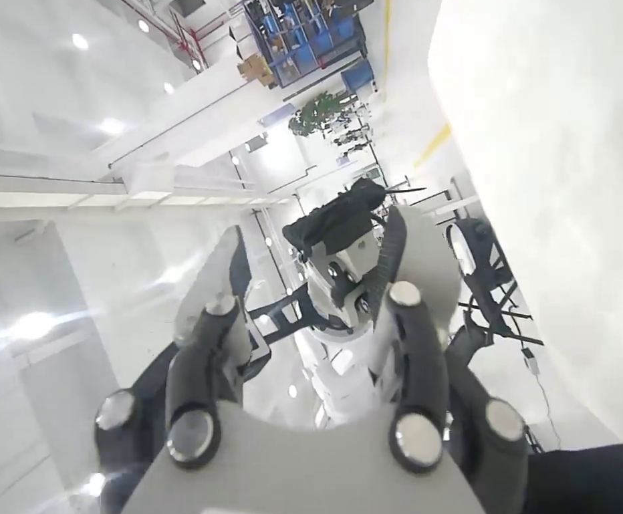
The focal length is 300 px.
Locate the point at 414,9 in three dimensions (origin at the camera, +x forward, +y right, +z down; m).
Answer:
(2.322, 0.879, -2.113)

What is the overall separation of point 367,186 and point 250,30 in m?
6.187

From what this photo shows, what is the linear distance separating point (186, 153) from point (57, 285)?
3762mm

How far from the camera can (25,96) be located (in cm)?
546.9

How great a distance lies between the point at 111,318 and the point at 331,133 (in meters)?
7.101

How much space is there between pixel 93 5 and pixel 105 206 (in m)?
4.893

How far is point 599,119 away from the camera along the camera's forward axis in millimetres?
205

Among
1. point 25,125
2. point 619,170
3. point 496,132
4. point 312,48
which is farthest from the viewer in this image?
point 25,125

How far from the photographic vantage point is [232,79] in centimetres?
570.2

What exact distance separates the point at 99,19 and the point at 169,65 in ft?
5.722

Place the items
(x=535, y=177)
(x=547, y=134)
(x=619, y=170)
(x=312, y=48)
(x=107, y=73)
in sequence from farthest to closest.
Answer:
(x=107, y=73) > (x=312, y=48) > (x=535, y=177) > (x=547, y=134) > (x=619, y=170)

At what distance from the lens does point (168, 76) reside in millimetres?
8003

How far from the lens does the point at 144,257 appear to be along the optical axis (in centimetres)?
766.2

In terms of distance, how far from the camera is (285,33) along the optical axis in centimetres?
471.5

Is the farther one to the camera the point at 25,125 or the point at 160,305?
the point at 160,305

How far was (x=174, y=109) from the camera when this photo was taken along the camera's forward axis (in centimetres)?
614.3

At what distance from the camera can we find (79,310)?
6.324m

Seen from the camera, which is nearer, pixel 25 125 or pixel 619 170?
pixel 619 170

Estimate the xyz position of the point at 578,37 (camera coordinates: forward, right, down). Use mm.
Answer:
(192, 184, -152)

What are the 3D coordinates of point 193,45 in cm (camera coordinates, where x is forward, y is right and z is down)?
(792.3, -341.3, -612.8)

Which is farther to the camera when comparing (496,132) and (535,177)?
(496,132)

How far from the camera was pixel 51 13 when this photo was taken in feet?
19.408

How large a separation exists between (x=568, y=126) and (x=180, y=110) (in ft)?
24.017
